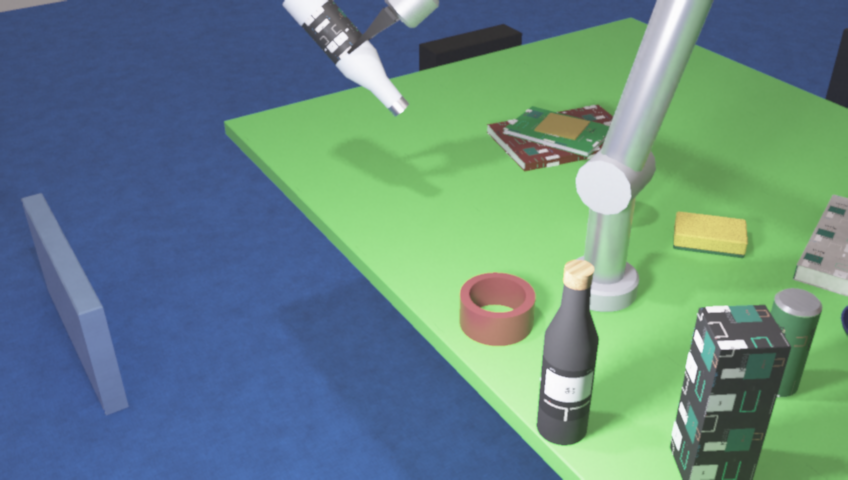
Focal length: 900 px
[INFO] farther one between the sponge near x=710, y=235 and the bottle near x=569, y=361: The sponge.
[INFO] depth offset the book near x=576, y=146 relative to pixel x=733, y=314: 0.7 m.
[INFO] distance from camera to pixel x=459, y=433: 2.2 m.
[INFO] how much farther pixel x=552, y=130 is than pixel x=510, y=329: 0.5 m.
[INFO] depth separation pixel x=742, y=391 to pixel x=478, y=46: 2.7 m.
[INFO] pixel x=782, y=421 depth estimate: 1.1 m.
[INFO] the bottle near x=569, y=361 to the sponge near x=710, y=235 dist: 0.5 m.
